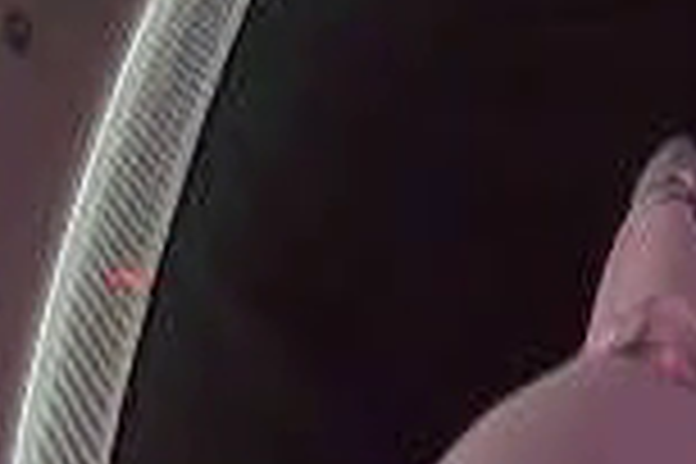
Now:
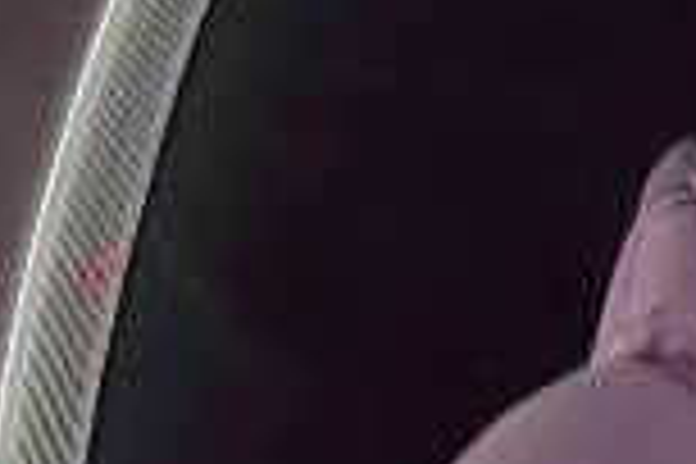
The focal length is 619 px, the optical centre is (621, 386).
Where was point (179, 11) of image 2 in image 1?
[211, 31]
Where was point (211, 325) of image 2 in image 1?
[236, 345]
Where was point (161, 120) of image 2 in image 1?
[191, 138]
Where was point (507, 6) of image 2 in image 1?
[534, 47]
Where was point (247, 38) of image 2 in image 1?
[278, 63]
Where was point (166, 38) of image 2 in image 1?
[197, 57]
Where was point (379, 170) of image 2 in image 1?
[406, 204]
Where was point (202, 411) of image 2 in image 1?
[225, 430]
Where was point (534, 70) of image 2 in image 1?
[560, 113]
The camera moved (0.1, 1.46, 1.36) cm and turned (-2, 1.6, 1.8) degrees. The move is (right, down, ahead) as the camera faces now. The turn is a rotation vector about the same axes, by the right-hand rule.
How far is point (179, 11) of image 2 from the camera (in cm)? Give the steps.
In image 1: (211, 31)
Lens distortion: too large to triangulate
Depth ≈ 100.3 cm
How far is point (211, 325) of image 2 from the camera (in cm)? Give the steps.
In image 1: (236, 345)
Lens distortion: too large to triangulate
Depth ≈ 81.5 cm
